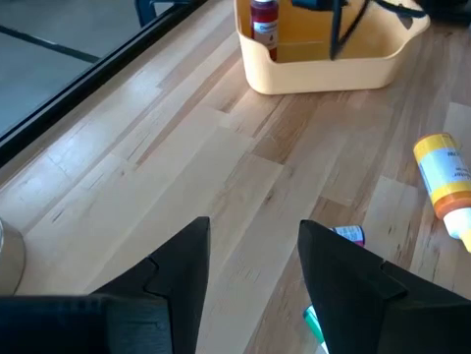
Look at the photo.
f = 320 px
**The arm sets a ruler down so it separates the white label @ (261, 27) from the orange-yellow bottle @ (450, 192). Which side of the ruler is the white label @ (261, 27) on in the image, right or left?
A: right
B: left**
B: left

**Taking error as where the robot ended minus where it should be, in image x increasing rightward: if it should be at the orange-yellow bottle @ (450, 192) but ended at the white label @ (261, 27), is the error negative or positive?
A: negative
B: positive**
A: negative

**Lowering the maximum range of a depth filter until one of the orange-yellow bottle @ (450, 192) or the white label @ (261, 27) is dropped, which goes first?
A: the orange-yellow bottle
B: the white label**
B: the white label

